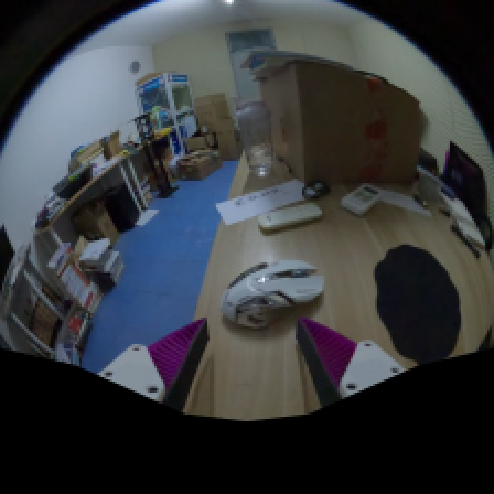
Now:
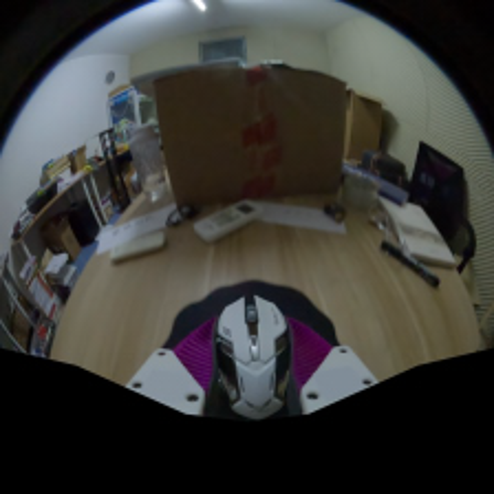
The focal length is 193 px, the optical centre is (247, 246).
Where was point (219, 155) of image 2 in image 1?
[348, 142]
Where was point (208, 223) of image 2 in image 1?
[353, 199]
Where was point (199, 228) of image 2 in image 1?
[349, 202]
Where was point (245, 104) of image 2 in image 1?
[368, 106]
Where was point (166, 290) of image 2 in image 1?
[351, 253]
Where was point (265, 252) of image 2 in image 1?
[400, 225]
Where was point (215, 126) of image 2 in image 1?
[348, 118]
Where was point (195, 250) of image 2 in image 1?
[351, 221]
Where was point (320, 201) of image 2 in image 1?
[408, 191]
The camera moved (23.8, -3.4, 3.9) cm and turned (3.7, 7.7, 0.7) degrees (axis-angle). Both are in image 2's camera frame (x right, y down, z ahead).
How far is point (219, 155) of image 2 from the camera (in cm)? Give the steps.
Match in image 1: (348, 142)
Lens distortion: too large to triangulate
Depth ≈ 35.9 cm
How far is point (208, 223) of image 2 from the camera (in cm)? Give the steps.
Match in image 1: (353, 199)
Lens distortion: too large to triangulate
Depth ≈ 34.0 cm
